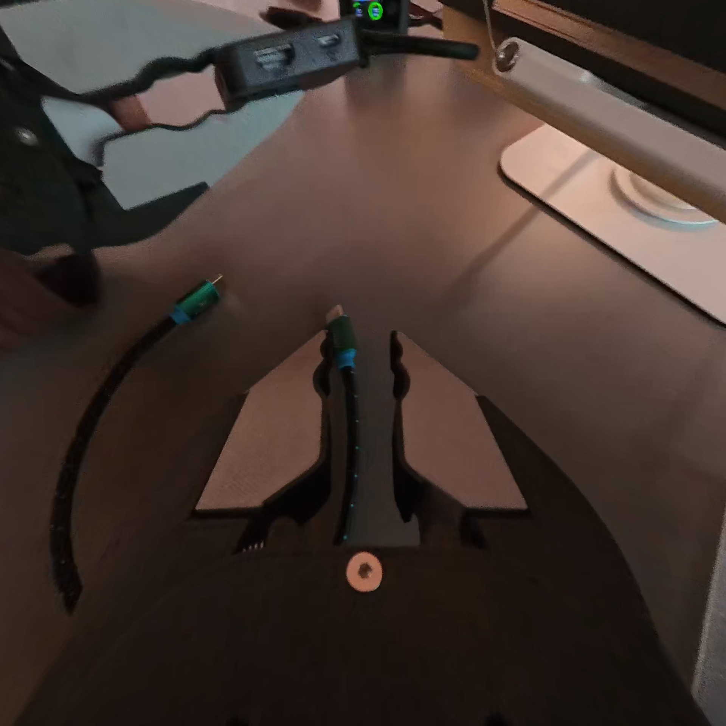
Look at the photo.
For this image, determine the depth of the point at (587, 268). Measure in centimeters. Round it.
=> approx. 22 centimeters
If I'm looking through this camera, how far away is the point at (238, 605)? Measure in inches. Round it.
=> approx. 2 inches
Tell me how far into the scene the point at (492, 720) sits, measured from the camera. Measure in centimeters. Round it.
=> approx. 4 centimeters
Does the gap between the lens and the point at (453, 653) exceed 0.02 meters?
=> yes
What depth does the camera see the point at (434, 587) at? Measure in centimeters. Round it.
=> approx. 5 centimeters
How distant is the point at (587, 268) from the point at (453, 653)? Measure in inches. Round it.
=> approx. 10 inches
